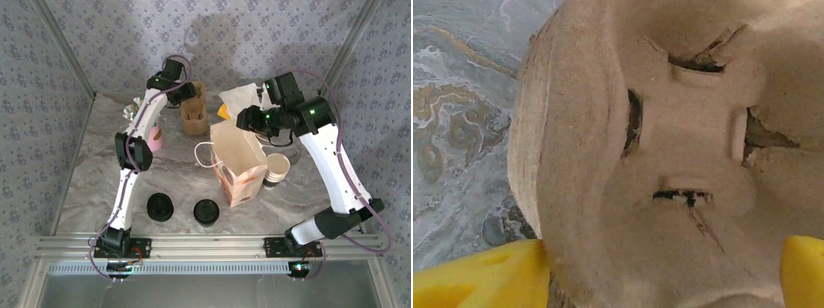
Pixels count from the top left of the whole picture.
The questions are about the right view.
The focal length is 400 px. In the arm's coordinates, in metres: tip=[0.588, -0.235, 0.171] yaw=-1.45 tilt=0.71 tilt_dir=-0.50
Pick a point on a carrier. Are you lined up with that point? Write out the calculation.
Carrier: at (713, 99)
Where the gripper would land if lowered straight down: (646, 251)
Gap right in the picture ≈ 0.037 m
Gap up in the picture ≈ 0.044 m
Picture right, in the arm's axes = (cos(yaw), sin(yaw)) = (cos(-1.45), sin(-1.45)) = (0.121, -0.993)
Picture up, in the arm's axes = (-sin(yaw), cos(yaw)) = (0.993, 0.121)
Move = gap right × picture right + gap up × picture up = 0.037 × (0.121, -0.993) + 0.044 × (0.993, 0.121) = (0.048, -0.031) m
Target = tip + move = (0.588, -0.235) + (0.048, -0.031) = (0.636, -0.266) m
Length of the move = √(0.048² + (-0.031)²) = 0.057 m
Lined up (within 0.02 m)? 0.057 ≥ 0.02, so no
